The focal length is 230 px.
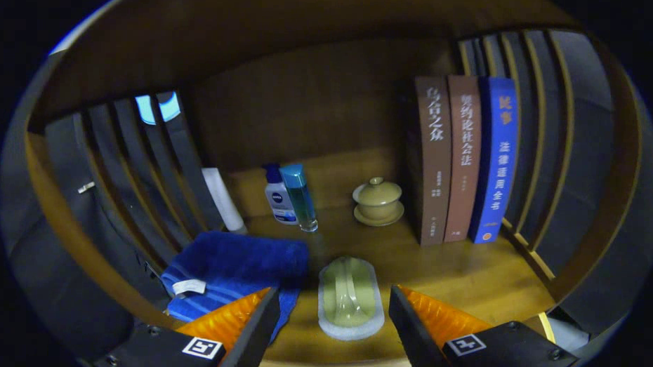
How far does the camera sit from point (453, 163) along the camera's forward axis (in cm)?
24.5

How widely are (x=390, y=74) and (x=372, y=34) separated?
3.54 inches

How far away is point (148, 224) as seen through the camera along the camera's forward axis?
25.9cm

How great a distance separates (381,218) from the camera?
37.4cm

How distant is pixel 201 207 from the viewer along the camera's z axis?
15.61 inches

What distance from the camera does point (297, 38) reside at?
27.3 cm

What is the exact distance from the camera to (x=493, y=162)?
0.713ft

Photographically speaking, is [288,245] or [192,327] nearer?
[192,327]

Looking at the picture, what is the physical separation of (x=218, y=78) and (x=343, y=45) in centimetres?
24.2

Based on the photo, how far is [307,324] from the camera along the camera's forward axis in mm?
222

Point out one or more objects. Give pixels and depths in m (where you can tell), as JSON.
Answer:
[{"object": "white roll", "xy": [224, 200], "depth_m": 0.402}, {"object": "matching slatted wall", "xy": [133, 172]}, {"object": "folded blue towel", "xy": [234, 270], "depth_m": 0.257}, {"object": "saucer", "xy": [378, 222], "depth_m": 0.372}, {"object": "slatted side wall", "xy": [547, 144]}, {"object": "pale green scrubbing brush", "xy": [350, 297], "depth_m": 0.200}]

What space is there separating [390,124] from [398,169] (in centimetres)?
10.2

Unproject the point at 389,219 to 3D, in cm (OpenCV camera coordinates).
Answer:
(10.5, 6.8, 37.1)

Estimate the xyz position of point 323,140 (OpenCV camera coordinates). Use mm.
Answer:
(-6, -91, 417)

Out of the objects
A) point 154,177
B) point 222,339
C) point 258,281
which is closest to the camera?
point 222,339

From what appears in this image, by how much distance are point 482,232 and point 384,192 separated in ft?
0.567

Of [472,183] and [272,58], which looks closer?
[472,183]

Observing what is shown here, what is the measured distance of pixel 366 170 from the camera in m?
0.438
